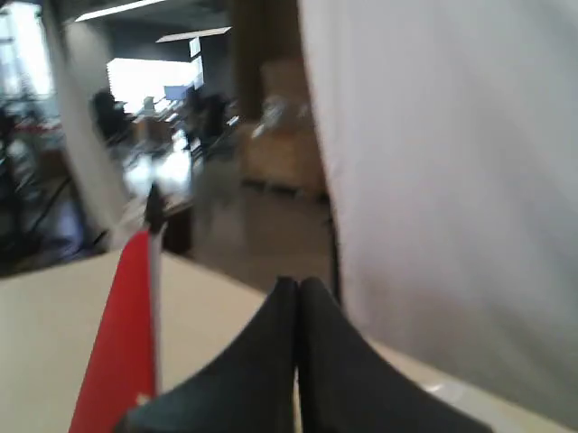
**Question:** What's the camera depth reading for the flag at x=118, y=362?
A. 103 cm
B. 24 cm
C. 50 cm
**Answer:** B.

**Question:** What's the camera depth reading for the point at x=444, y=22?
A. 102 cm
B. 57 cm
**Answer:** B.

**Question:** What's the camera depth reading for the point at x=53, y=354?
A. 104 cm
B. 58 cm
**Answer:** B.

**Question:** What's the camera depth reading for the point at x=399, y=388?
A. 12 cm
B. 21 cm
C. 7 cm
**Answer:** C.

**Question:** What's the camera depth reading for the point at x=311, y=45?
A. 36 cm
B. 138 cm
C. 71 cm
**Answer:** C.

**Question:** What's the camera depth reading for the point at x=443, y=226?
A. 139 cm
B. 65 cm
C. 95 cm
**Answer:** B.

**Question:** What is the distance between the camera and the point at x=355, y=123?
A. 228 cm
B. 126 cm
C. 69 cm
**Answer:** C.

